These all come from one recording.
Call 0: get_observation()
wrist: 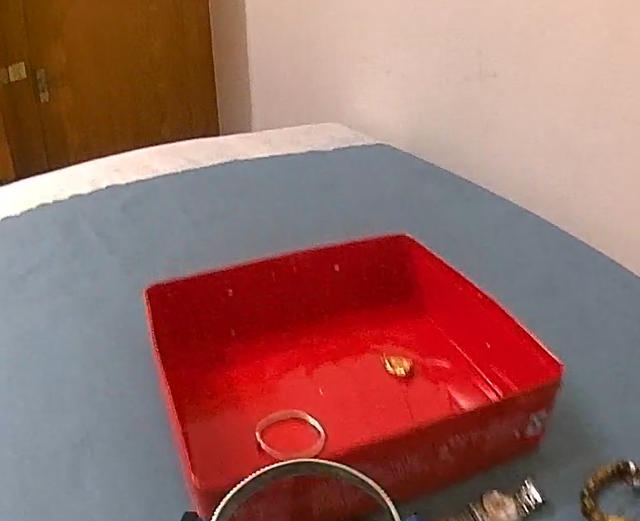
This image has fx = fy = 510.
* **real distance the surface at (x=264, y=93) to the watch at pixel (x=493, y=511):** 74.5 inches
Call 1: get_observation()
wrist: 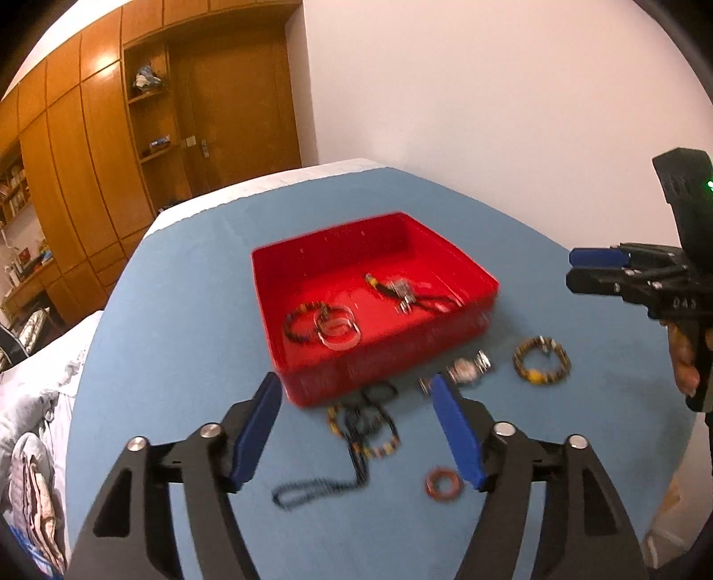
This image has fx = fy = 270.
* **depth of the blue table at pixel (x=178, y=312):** 14.7 inches
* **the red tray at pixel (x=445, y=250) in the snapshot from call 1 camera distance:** 13.9 inches
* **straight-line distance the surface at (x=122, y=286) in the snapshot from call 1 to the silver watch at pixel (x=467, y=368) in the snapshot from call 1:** 27.8 inches
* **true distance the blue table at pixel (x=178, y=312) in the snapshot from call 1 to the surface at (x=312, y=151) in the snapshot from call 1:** 81.0 inches
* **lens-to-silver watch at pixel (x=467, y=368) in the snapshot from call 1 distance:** 10.1 inches
